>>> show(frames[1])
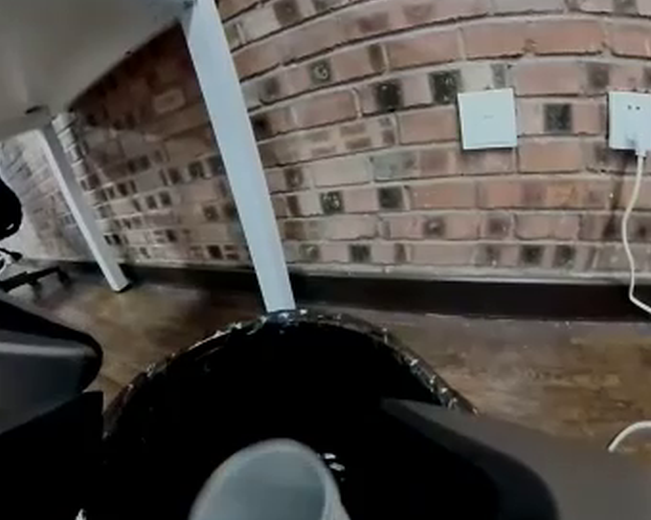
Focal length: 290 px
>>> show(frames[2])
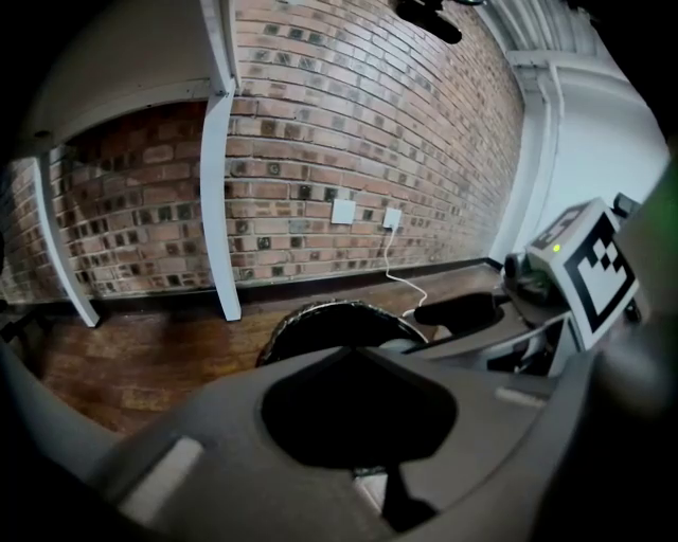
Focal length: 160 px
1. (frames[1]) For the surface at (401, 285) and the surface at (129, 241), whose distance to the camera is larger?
The surface at (129, 241).
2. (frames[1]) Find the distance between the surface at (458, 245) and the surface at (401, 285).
~13.3 centimeters.
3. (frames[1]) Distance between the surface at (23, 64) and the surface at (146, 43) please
~26.7 centimeters.
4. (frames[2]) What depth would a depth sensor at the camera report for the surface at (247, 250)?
~47.3 centimeters.
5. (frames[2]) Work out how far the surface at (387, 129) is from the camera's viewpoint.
~46.1 centimeters.
